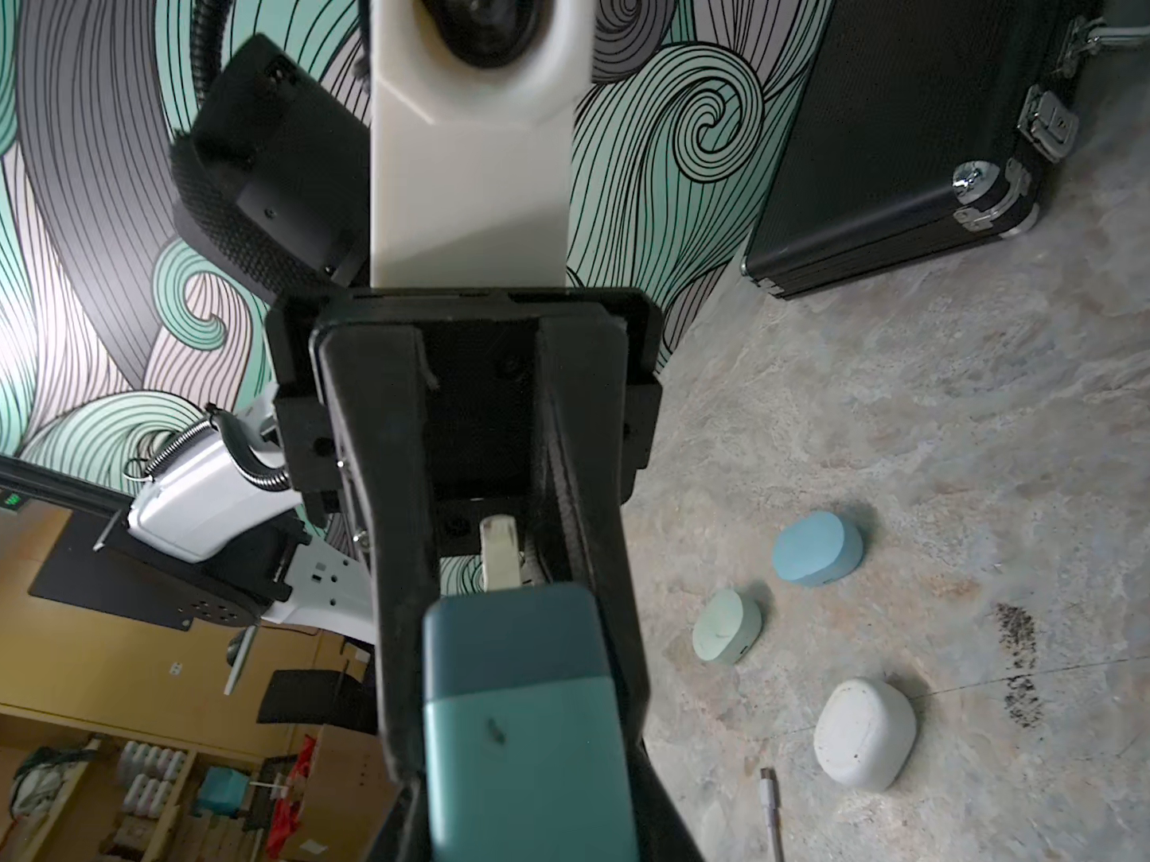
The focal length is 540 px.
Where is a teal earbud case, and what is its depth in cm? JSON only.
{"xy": [520, 745], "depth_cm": 7.0}
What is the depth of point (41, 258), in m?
0.624
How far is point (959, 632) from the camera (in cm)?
29.7
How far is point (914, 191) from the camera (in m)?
0.353
